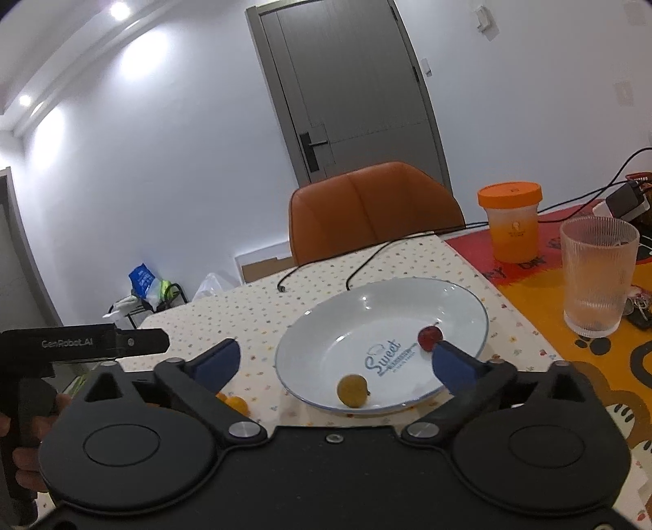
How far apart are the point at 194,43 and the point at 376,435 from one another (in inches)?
84.37

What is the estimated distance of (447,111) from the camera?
4.470 feet

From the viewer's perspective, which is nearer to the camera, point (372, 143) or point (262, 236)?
point (372, 143)

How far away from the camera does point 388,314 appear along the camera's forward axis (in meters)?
0.353

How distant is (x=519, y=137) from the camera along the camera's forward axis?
860 mm

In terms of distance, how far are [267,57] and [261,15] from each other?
321mm

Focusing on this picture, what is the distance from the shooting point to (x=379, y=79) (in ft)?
4.893

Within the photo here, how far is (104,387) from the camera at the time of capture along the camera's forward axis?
0.219ft

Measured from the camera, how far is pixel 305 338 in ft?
1.077

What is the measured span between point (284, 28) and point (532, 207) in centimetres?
177.3

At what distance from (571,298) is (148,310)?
7.366 feet

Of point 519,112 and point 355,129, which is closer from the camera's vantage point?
point 519,112

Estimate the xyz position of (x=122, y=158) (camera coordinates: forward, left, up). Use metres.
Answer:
(1.591, 1.438, 0.759)

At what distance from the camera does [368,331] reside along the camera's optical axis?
0.343 metres

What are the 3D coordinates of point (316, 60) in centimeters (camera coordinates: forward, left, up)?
(144.7, 10.8, 120.9)

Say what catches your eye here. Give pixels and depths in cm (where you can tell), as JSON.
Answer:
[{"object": "ribbed glass", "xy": [597, 274]}, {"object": "white plate", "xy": [468, 301], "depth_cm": 28.3}, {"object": "orange-lidded jar", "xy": [511, 222], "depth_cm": 37.1}, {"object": "orange mat", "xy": [571, 355]}]

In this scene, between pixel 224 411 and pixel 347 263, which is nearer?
pixel 224 411

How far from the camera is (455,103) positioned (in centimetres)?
123.8
